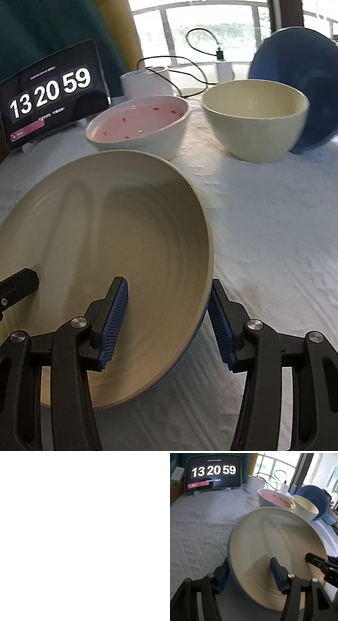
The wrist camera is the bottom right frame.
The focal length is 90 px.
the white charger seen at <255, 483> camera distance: 32.4 cm
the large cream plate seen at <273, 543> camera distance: 15.3 cm
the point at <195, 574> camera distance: 10.0 cm
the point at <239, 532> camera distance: 12.8 cm
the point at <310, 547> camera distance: 15.8 cm
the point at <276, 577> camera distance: 8.9 cm
